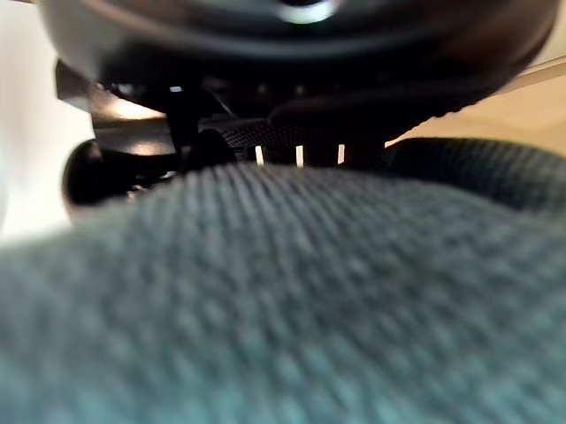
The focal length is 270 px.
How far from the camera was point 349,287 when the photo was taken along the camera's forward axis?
0.04 m

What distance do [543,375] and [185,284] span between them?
0.06m

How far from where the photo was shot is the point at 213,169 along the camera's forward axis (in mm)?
61

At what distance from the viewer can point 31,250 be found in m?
0.04

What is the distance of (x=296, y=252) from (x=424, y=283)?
22mm

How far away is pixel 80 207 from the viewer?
7.0 cm

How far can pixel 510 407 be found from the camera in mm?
36

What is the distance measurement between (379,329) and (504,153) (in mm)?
50

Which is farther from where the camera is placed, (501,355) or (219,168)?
(219,168)

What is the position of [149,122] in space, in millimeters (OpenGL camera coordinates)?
(-32, 22, -62)

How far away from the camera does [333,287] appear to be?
4.5cm

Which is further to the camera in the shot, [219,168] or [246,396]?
[219,168]

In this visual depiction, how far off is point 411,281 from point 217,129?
0.179 feet

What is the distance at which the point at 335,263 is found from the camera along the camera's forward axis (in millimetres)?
47

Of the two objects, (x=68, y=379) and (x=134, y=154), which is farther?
(x=134, y=154)

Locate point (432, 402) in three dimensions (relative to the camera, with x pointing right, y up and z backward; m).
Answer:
(0.020, -0.026, -0.037)

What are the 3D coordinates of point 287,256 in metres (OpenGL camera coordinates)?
(0.000, -0.007, -0.048)

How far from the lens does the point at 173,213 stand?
52 mm

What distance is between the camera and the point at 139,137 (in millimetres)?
64
